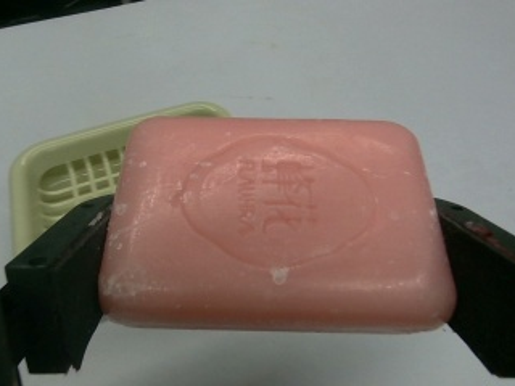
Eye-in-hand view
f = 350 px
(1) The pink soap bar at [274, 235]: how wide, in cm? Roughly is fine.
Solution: 5 cm.
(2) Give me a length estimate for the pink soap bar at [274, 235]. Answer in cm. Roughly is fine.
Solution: 7 cm.
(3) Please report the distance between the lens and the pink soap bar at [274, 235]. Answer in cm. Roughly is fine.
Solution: 7 cm.
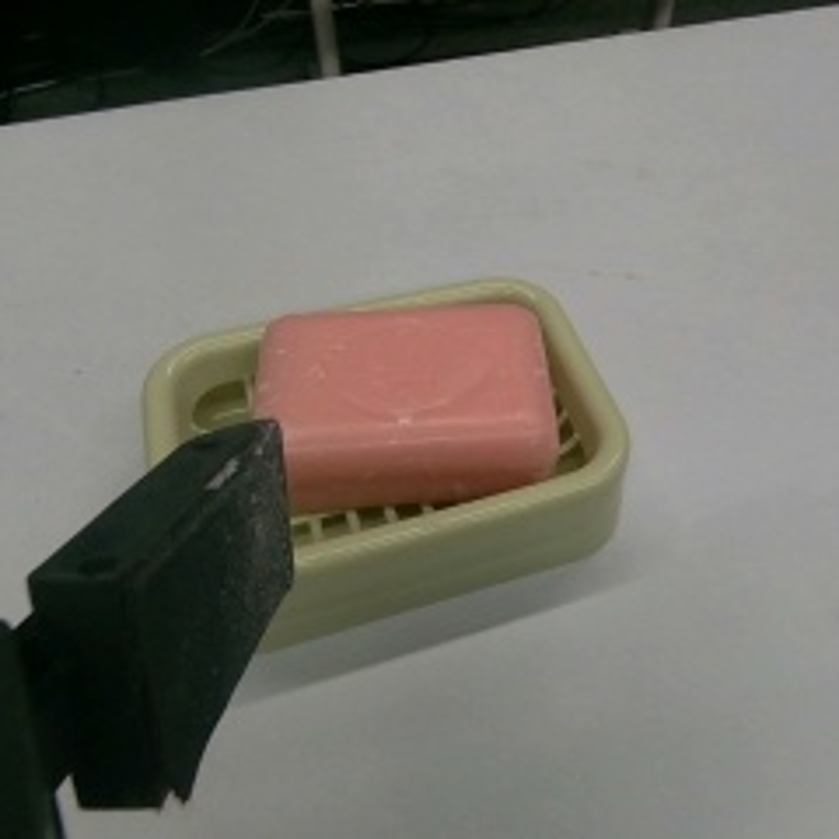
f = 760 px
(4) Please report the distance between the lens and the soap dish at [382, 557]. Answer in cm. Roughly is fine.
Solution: 18 cm.
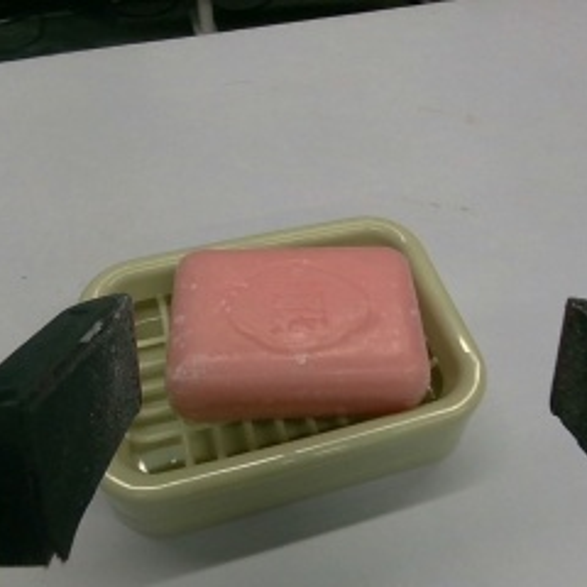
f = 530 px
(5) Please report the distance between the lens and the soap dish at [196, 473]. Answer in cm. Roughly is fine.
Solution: 14 cm.
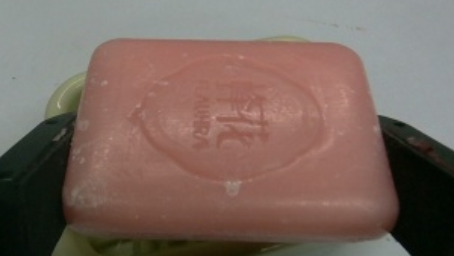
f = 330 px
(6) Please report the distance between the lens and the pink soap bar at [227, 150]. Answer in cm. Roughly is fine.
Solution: 7 cm.
